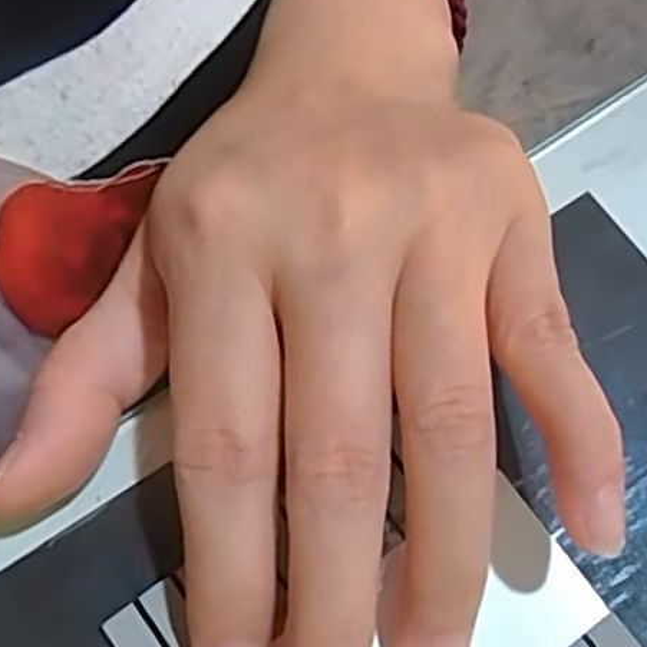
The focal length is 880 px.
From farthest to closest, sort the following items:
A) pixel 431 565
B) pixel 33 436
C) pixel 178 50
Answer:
pixel 178 50 > pixel 33 436 > pixel 431 565

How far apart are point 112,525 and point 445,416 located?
0.250ft

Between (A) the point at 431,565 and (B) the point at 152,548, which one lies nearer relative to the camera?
(A) the point at 431,565

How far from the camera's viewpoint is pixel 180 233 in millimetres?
161

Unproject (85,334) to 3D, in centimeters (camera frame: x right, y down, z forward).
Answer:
(-4.6, 0.3, 17.9)

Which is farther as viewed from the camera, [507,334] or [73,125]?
[73,125]

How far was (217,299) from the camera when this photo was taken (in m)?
0.154

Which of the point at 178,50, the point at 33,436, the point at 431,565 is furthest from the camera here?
the point at 178,50

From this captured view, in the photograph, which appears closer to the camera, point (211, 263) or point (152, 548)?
point (211, 263)

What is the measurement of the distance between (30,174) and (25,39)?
1.08 inches

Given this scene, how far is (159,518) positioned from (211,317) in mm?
49

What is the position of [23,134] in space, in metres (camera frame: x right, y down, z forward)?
(-0.057, -0.036, 0.179)

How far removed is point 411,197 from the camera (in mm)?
158

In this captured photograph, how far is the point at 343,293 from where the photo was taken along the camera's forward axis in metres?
0.151

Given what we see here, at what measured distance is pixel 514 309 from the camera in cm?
15.5

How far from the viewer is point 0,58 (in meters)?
0.185

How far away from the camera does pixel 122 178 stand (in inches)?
7.39

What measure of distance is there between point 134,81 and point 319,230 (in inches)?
2.27

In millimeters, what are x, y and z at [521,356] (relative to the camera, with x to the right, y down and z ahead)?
(35, 6, 153)

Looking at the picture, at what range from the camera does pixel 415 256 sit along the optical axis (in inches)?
6.06

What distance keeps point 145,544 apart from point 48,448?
2.7 cm

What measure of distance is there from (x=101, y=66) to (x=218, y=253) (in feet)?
0.163

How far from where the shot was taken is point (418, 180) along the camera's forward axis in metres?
0.159
